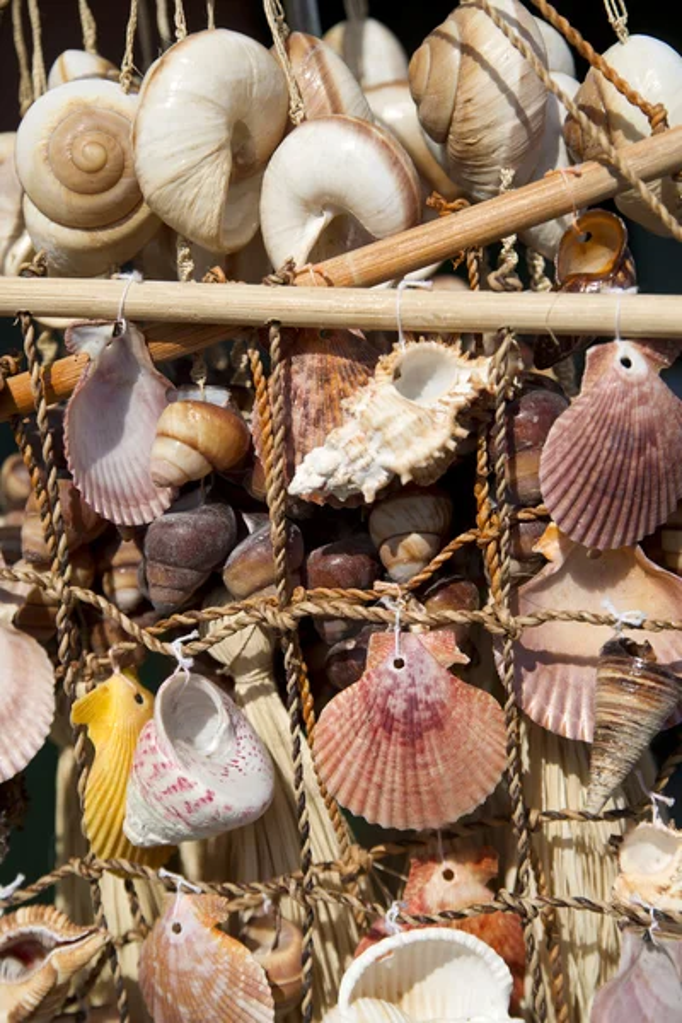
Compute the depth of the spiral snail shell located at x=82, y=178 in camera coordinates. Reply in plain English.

In this image, the depth of the spiral snail shell located at x=82, y=178 is roughly 454 millimeters.

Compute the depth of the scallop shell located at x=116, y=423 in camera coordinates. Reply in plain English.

In this image, the depth of the scallop shell located at x=116, y=423 is roughly 432 millimeters.

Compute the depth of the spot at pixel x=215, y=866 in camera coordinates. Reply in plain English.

In this image, the depth of the spot at pixel x=215, y=866 is roughly 458 millimeters.

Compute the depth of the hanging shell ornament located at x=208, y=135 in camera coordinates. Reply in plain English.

In this image, the depth of the hanging shell ornament located at x=208, y=135 is roughly 433 millimeters.

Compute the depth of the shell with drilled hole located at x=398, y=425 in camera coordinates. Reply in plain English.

In this image, the depth of the shell with drilled hole located at x=398, y=425 is roughly 402 millimeters.

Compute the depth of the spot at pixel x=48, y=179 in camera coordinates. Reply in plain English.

In this image, the depth of the spot at pixel x=48, y=179 is roughly 456 millimeters.

